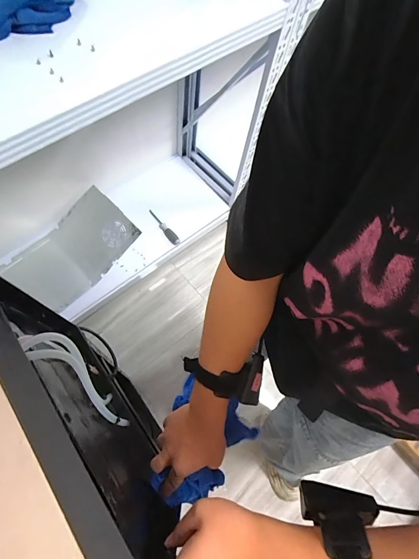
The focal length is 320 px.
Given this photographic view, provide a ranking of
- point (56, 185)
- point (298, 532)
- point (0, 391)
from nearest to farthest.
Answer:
1. point (0, 391)
2. point (298, 532)
3. point (56, 185)

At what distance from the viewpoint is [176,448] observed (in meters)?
0.423

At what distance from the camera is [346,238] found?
0.808ft

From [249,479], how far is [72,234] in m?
1.169

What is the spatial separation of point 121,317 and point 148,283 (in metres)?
0.184

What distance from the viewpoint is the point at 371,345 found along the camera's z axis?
1.057ft

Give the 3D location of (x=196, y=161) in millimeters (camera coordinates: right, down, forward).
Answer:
(-68, -600, 1587)

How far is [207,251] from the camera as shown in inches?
58.45

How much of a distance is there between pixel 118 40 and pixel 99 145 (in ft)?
1.468

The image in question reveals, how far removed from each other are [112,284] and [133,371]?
34.9cm

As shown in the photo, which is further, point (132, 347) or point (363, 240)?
point (132, 347)

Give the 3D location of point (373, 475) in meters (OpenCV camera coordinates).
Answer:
(0.593, 0.710, 1.198)

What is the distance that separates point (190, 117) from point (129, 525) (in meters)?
1.375

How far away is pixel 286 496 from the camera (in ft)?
3.625

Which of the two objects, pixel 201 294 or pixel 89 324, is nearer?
pixel 89 324

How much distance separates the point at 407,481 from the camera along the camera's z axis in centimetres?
117.7

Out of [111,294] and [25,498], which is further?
[111,294]

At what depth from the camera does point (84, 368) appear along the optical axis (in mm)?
408

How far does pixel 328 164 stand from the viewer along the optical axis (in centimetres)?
22.5

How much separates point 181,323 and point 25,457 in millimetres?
1112

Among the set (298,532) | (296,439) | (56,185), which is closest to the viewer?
(298,532)

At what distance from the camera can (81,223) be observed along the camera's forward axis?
1.319 meters

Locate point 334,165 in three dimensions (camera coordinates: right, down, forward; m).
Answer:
(0.086, -0.079, 0.222)
